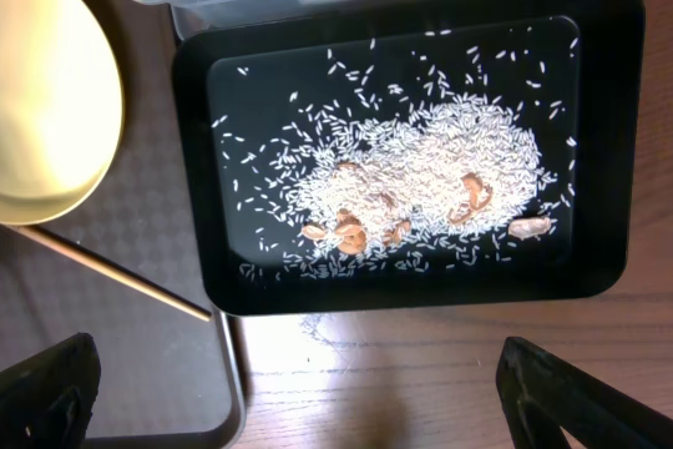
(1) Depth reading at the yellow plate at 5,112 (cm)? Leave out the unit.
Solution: 30.5
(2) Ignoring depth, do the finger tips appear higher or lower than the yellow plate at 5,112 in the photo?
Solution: lower
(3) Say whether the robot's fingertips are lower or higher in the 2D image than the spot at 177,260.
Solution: lower
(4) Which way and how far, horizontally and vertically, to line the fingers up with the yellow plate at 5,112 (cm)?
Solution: 22.0 left, 2.1 up
